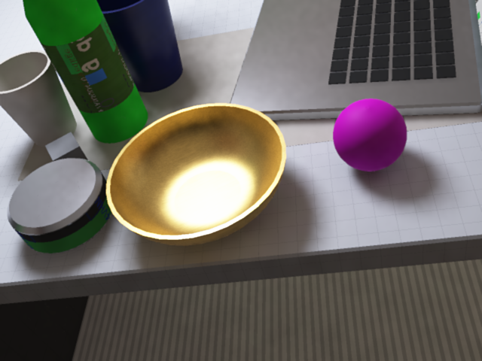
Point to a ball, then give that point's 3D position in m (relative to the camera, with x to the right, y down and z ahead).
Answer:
[370, 134], at (0.095, -0.033, 0.400)

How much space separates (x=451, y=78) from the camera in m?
0.475

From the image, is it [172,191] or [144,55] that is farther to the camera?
[144,55]

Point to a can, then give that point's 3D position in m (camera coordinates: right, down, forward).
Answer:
[60, 205], at (-0.147, 0.021, 0.444)

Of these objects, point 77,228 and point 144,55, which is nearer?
point 77,228

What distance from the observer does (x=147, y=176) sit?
1.548 feet

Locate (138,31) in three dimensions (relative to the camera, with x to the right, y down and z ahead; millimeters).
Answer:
(-98, -143, 524)

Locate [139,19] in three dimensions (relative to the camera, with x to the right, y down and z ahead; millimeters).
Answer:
(-96, -152, 515)

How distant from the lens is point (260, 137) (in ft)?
1.507

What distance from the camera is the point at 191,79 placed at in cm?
58.5

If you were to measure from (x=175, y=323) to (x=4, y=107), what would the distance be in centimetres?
69.7

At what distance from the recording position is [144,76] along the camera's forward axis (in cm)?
56.7

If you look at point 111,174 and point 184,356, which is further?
point 184,356

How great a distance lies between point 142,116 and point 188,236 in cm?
20.3

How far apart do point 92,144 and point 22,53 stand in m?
0.114

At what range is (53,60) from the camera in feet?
1.569

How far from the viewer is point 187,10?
69.1 cm

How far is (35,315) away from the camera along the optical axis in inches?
39.41

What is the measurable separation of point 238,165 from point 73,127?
0.200 m
